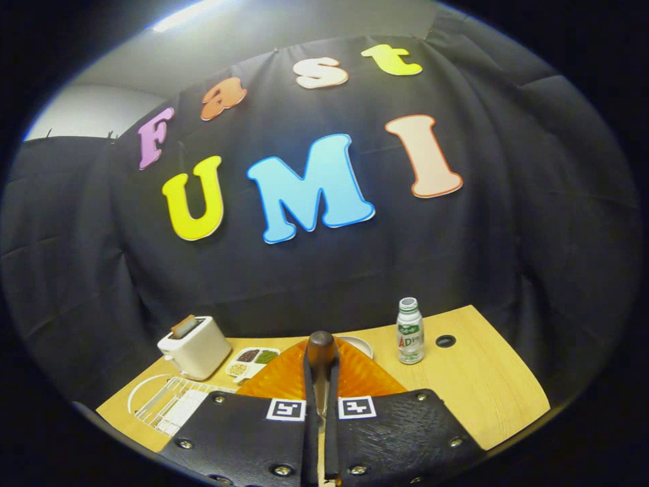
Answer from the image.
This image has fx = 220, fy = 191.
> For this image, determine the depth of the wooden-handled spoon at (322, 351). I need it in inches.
4.0 inches
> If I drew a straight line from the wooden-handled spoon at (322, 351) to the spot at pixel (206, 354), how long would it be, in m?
0.628 metres
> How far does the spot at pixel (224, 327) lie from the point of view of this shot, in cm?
75.3 centimetres
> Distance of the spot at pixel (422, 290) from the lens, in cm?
63.2 centimetres
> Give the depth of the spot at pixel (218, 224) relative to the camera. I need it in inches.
27.9 inches
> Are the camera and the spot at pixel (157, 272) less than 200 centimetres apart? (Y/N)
Y
